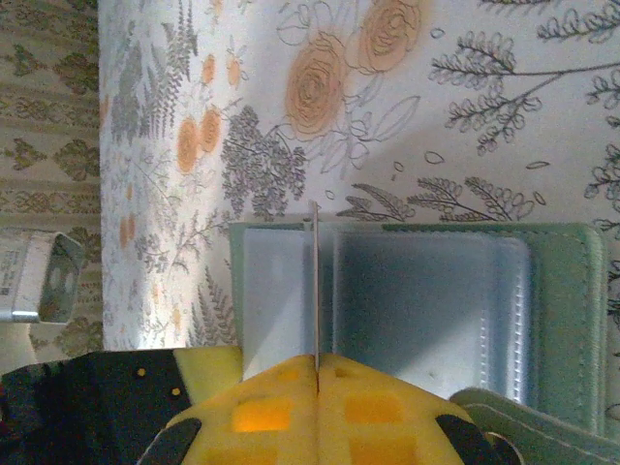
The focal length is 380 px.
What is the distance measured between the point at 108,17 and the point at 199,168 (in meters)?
0.398

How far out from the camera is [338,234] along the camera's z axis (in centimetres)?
12.7

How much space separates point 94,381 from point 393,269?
134 millimetres

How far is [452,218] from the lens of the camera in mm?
108

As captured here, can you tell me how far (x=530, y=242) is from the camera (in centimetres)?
8.4

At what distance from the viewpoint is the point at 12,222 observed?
1.801 ft

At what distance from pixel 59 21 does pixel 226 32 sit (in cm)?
56.4

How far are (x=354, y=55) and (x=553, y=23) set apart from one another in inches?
2.67

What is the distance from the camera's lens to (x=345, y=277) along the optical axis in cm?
12.5

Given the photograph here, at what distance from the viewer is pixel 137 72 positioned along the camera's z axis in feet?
1.270

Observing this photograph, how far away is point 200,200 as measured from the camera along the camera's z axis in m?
0.253

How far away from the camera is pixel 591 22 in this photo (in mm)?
81

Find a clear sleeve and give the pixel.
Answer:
(426, 310)

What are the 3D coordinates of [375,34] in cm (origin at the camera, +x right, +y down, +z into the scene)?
(2.2, -6.9, 13.0)

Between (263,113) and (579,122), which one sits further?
(263,113)

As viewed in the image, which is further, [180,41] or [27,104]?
[27,104]

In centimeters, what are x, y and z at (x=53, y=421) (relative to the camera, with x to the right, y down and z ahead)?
(-10.0, 7.3, 14.5)

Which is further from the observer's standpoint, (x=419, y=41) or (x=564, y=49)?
(x=419, y=41)
